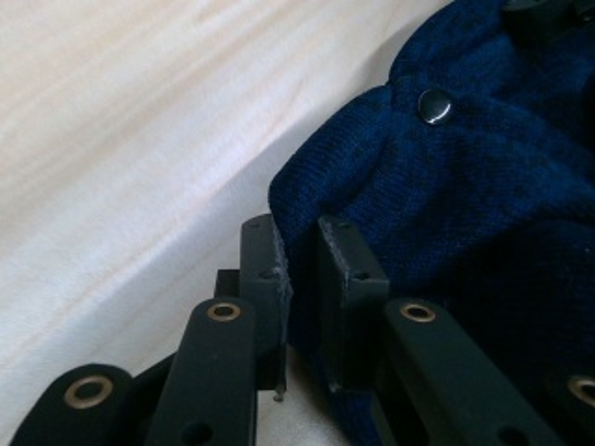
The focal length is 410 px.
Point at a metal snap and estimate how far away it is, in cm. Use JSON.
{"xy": [434, 104], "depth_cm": 12.2}
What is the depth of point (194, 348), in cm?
6.2
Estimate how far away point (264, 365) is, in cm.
8.0
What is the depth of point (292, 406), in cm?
11.5
